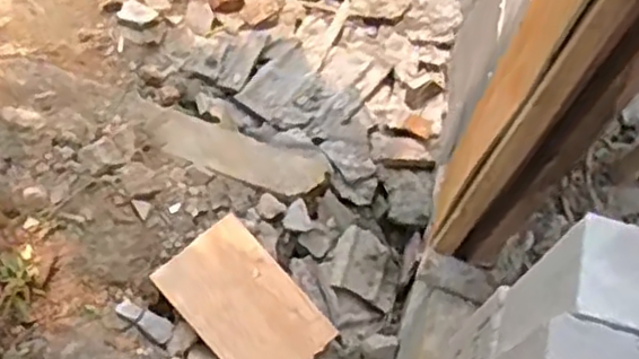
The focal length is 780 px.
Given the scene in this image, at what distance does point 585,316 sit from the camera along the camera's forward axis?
0.660 m

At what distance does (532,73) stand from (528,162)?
0.519ft

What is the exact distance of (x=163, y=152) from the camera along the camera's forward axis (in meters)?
1.743

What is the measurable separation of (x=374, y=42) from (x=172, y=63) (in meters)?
0.525

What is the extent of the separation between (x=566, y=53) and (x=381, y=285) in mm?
806

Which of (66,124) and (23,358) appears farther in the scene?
(66,124)

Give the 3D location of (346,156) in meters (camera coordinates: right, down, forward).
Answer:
(0.060, -0.052, 1.876)

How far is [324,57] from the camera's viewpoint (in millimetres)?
2041

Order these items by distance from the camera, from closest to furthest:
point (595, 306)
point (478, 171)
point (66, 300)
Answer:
point (595, 306) < point (478, 171) < point (66, 300)

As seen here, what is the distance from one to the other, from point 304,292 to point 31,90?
0.764 m

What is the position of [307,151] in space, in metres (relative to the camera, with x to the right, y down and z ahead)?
(-0.031, -0.063, 1.872)

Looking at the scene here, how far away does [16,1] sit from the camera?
1.941 metres

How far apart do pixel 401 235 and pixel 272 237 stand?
12.40 inches

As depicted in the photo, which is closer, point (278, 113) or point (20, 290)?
point (20, 290)

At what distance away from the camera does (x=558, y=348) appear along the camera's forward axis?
64.1 centimetres

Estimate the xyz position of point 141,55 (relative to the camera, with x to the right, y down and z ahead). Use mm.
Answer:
(-448, -307, 1959)

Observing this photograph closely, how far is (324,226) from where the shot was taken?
1771 millimetres

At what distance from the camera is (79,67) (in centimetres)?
186.1

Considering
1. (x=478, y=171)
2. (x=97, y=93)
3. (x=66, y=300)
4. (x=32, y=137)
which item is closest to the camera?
(x=478, y=171)

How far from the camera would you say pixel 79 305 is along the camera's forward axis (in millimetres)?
1499

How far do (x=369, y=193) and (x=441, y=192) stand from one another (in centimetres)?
29.3

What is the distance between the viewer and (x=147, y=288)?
1573 mm

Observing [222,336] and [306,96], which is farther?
[306,96]
